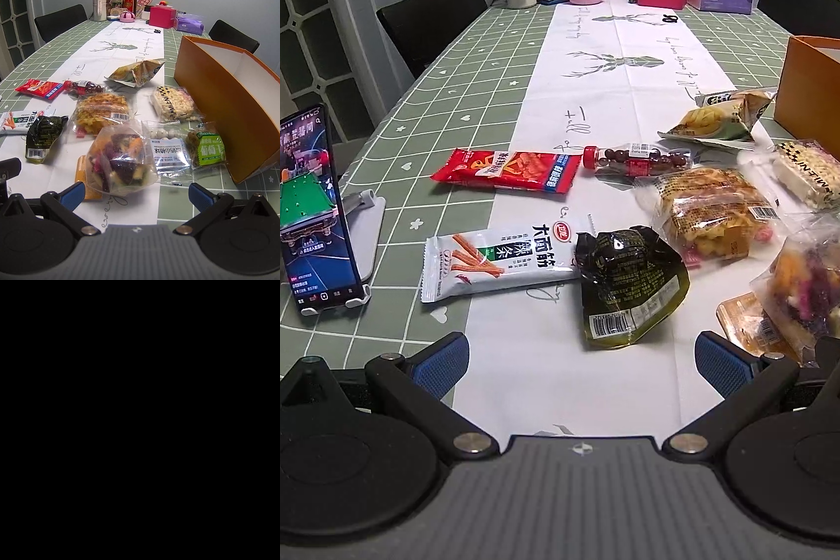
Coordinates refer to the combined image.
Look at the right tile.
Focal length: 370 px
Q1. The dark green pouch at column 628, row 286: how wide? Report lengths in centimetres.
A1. 6.8 cm

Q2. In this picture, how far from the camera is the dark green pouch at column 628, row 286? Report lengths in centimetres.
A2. 24.3 cm

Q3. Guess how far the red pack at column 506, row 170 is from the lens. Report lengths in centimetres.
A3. 34.0 cm

